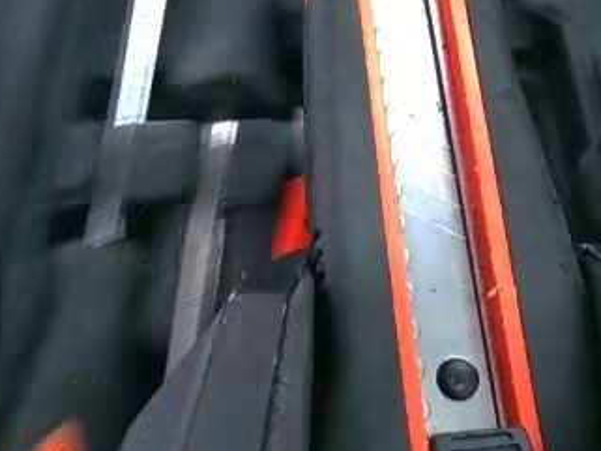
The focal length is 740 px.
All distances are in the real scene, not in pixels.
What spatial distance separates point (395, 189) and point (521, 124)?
0.02 metres

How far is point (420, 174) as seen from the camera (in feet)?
0.35

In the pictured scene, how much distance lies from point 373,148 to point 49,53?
0.348ft

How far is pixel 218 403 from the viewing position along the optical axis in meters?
0.07

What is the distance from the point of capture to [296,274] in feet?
0.28

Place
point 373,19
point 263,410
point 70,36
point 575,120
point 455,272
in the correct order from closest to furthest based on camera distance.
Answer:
point 263,410, point 455,272, point 373,19, point 575,120, point 70,36

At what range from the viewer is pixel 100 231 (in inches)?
6.21

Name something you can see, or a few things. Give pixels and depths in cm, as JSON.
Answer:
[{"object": "orange-black utility knife", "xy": [429, 253], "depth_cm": 10.0}]

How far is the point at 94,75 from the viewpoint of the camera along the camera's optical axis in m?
0.18

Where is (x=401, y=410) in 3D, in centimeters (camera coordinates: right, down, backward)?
(1.1, 2.1, -8.1)

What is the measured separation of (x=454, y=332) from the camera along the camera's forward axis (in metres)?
0.09

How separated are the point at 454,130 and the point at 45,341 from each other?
0.09 m

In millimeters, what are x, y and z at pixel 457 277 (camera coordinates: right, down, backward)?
(21, 7, -98)

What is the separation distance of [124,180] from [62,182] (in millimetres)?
14

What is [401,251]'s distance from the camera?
95 millimetres

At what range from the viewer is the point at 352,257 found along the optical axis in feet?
0.30

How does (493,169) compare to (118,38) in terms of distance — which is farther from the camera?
(118,38)

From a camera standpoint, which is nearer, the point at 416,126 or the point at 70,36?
the point at 416,126
